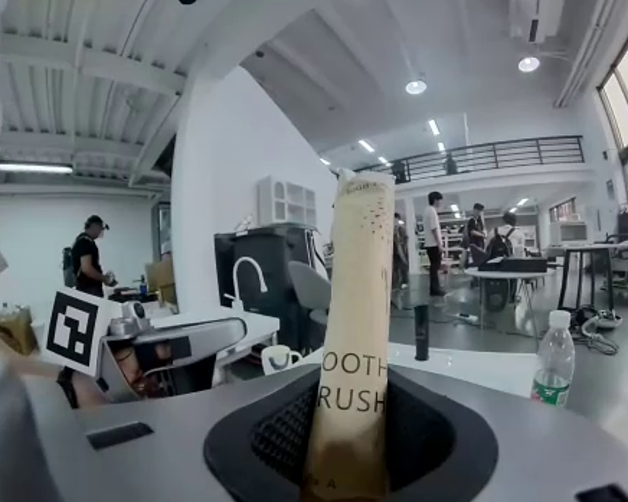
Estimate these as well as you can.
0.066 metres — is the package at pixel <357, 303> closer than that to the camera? no
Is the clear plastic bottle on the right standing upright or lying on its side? The clear plastic bottle is standing upright.
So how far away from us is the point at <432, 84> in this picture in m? 4.32 metres
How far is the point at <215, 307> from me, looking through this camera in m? 1.48 metres
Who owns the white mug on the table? The photo doesn't show who owns the mug, so I can't tell.
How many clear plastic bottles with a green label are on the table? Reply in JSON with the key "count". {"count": 1}
